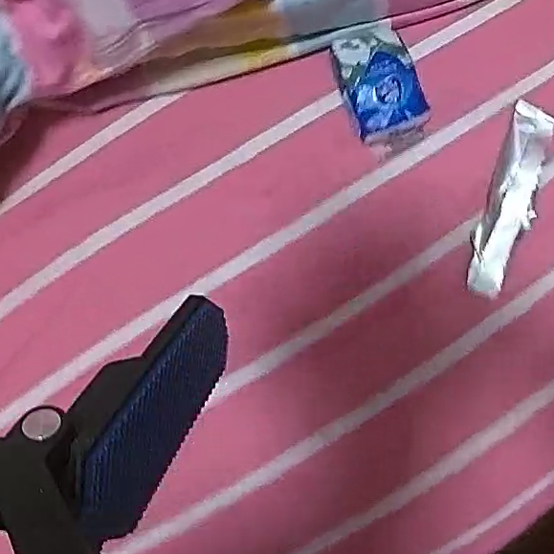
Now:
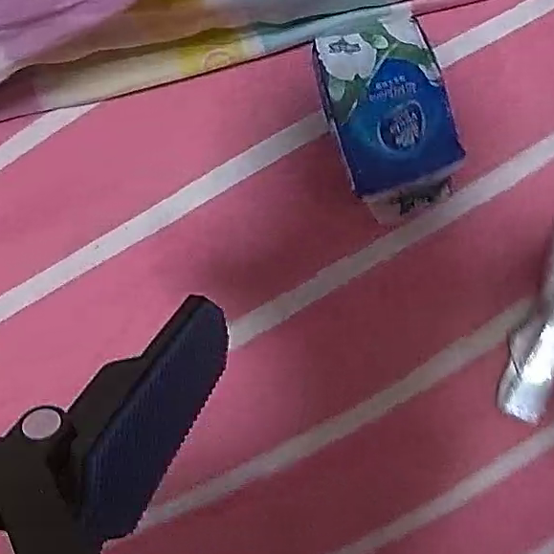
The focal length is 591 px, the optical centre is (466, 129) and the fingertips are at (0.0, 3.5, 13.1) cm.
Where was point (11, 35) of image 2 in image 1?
[158, 24]
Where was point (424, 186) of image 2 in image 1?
[405, 130]
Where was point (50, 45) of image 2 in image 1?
[180, 32]
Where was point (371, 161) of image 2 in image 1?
[370, 112]
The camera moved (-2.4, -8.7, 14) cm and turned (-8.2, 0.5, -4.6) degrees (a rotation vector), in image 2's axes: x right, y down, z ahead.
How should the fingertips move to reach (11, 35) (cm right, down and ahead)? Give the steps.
Same point in image 1: (158, 24)
Lens distortion: too large to triangulate
Depth by eye ≈ 15.1 cm
Right of the camera ≈ -15.1 cm
Down from the camera ≈ -3.1 cm
Offset = (right, down, depth) - fingertips = (-15.1, -3.1, 15.1) - (0.0, 3.5, 13.1) = (-15.1, -6.6, 2.0) cm
Would the fingertips close on that exact spot? no
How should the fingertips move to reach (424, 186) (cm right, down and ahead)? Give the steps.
Same point in image 1: (405, 130)
Lens distortion: small
Corrected for the turn = (405, 130) rotated by (8.2, -0.5, 4.6) degrees = (403, 40)
Disparity in y = 40 - 186 = -146 px
Pixels from centre = 40 - 129 = -89 px
Depth = (focal length × move down - pixels from centre × move ahead) / disparity = (591 × (-8.7) - (-89) × 14) / (-146) = (-5141.7 - (-1246)) / (-146) = -3895.7 / (-146) = 26.7 cm
Right of the camera = (x - centre x) × depth / focal length = (424 - 466) × 26.7 / 591 = -1.9 cm
Down from the camera = (y - centre y) × depth / focal length = (186 - 129) × 26.7 / 591 = 2.6 cm
Offset = (right, down, depth) - fingertips = (-1.9, 2.6, 26.7) - (0.0, 3.5, 13.1) = (-1.9, -0.9, 13.6) cm
Would the fingertips close on that exact spot? no
